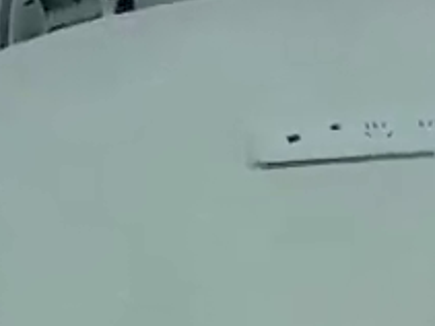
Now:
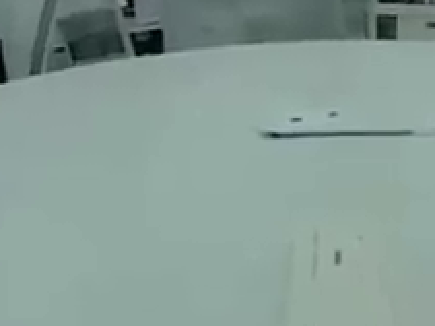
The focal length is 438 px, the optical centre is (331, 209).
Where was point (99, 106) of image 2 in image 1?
[65, 106]
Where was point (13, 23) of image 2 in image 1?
out of view
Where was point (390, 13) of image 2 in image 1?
out of view
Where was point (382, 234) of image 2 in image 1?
out of view
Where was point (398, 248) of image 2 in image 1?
out of view
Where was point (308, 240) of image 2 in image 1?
out of view
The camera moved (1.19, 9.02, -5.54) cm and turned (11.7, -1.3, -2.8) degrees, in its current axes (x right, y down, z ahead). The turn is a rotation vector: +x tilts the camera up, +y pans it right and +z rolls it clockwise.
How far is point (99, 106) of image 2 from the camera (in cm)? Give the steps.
Match in image 1: (65, 106)
Lens distortion: too large to triangulate
Depth by eye: about 49.8 cm
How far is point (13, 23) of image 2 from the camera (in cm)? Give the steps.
Match in image 1: out of view, so can't triangulate
Depth by eye: about 180.5 cm
